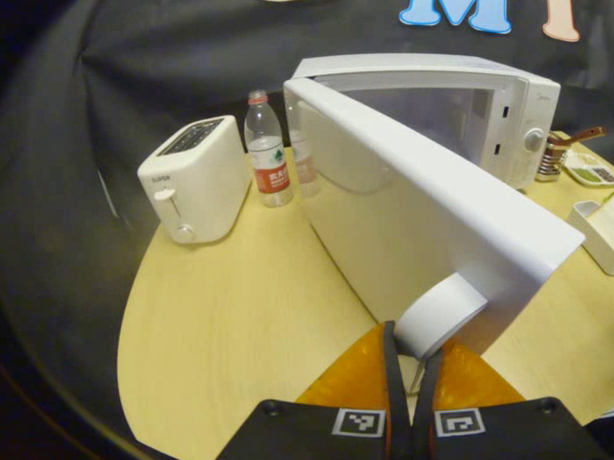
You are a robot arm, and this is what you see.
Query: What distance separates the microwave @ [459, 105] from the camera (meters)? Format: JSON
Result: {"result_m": 0.454}
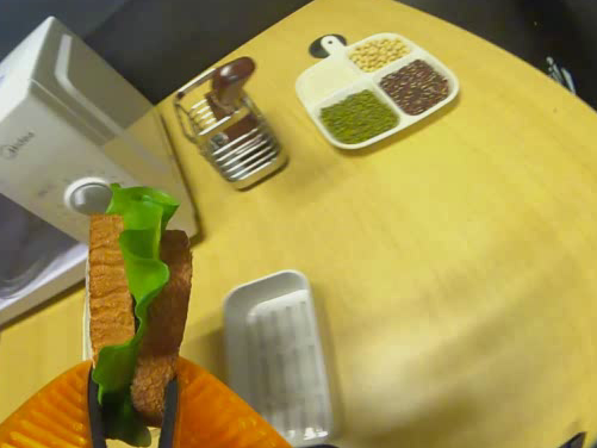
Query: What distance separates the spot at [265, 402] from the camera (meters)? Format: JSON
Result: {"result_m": 0.260}
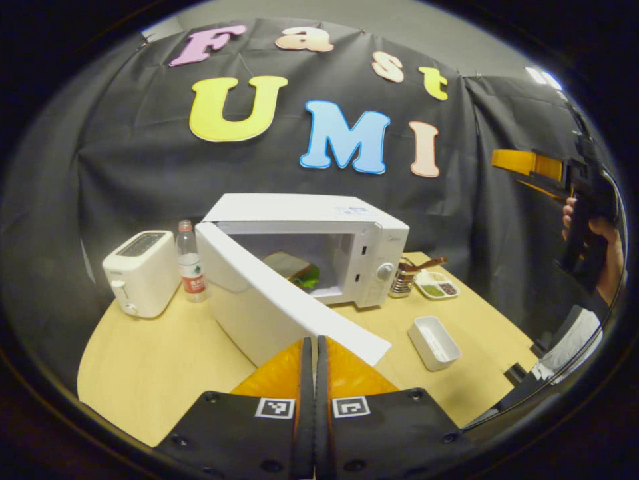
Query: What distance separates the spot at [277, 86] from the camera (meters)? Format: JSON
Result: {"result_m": 0.575}
